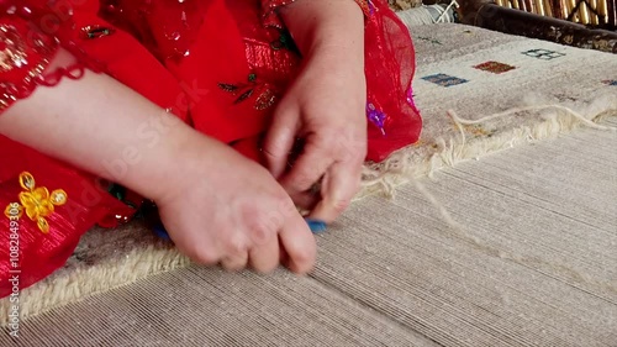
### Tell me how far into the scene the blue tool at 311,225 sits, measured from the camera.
0.895m

